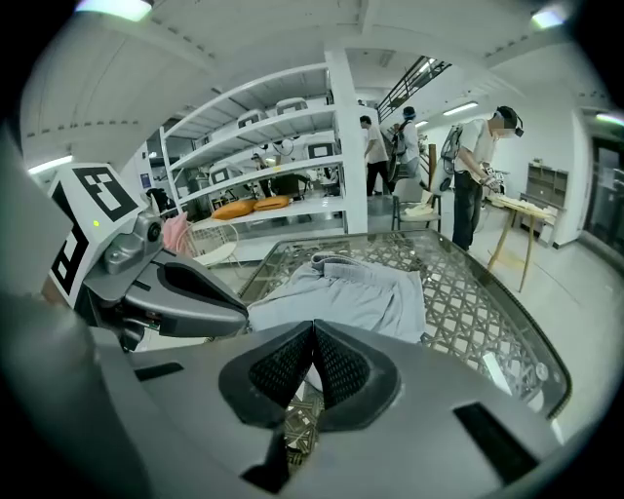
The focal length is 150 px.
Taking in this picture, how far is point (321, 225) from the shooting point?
202.9 cm

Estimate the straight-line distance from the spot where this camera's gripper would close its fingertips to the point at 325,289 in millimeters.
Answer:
199

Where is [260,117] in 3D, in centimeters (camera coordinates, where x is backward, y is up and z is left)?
(-110.0, 127.8, 50.7)

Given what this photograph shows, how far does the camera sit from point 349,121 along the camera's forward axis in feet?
4.069

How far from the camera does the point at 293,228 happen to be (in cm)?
202.9

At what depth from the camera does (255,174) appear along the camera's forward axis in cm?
120.1

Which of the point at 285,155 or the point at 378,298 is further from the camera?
the point at 285,155

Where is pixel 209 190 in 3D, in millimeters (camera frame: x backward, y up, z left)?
(-1293, 614, 1086)

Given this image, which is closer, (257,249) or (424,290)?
(424,290)

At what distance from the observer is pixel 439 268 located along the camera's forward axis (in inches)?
12.05

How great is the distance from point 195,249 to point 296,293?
2008 mm

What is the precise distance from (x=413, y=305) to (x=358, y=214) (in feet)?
5.324

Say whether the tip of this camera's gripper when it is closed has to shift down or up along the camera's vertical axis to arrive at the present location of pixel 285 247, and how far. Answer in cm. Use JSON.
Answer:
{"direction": "up", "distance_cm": 6.1}

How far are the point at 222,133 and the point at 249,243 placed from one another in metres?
1.607

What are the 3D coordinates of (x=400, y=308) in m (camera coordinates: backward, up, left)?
(-0.224, -0.103, -0.151)

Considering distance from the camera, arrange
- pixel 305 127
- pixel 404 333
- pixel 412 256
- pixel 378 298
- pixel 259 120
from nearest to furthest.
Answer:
pixel 404 333 < pixel 378 298 < pixel 412 256 < pixel 259 120 < pixel 305 127

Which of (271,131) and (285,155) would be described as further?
(285,155)

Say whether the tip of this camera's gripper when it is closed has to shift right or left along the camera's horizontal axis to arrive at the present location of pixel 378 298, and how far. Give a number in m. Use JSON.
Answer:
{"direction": "right", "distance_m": 0.127}

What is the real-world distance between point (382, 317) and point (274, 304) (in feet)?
0.656

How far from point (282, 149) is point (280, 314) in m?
2.026

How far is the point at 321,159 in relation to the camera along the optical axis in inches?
43.68

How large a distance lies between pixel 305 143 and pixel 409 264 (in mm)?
1417

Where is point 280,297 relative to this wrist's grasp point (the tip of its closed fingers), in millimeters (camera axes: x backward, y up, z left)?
(-187, -48, 61)

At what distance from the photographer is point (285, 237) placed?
6.412ft

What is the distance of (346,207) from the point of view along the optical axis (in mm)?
1331

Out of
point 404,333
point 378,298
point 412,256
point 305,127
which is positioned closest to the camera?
point 404,333

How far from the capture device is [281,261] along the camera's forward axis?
46.8 centimetres
